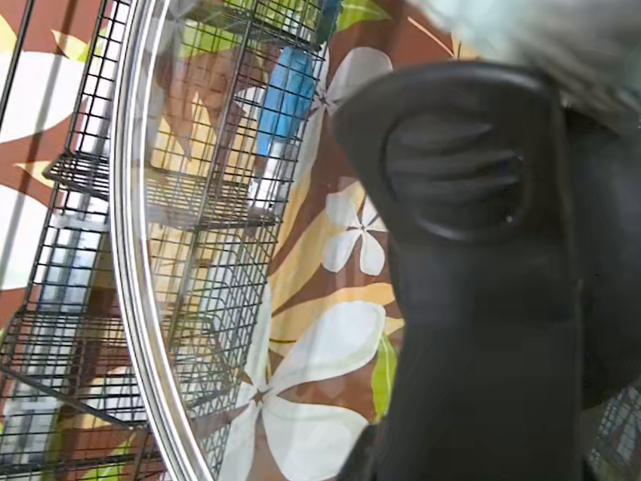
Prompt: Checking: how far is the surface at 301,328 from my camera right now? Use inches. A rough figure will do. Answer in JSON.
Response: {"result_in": 21}

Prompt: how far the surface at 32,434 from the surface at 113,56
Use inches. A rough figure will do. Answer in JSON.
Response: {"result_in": 10}

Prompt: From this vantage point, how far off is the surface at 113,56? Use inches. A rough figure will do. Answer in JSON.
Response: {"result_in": 16}

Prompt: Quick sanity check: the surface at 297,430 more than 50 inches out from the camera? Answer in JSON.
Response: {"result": false}

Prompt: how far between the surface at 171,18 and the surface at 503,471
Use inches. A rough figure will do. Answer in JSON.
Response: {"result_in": 6}

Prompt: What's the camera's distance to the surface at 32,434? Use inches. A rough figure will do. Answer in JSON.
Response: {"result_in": 18}

